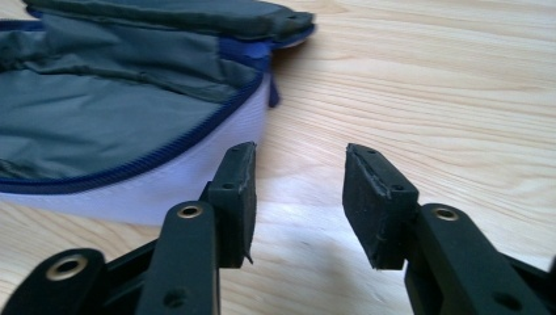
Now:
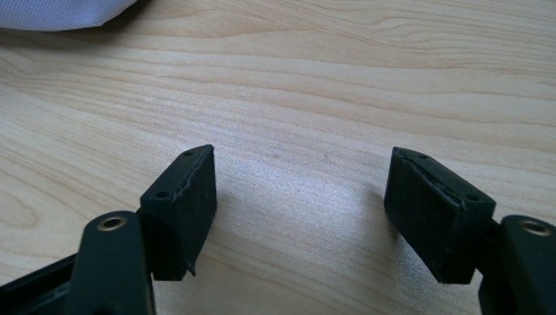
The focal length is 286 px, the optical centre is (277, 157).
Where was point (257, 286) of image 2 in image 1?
out of view
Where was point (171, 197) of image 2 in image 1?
on the gripper
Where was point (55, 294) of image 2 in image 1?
on the gripper
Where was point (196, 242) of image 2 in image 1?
on the gripper
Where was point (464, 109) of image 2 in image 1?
out of view
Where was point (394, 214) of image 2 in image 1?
on the gripper
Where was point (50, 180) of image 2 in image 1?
out of view
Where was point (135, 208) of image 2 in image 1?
on the gripper
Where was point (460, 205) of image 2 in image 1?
on the gripper
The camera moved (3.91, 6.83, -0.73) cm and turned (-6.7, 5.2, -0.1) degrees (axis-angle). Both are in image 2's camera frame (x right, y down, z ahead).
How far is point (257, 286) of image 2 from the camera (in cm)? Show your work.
Match in image 1: out of view, so can't triangulate
Estimated depth ≈ 9.2 cm
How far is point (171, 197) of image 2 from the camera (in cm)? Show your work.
Match in image 1: it moves with the camera, so can't triangulate
Estimated depth ≈ 5.9 cm
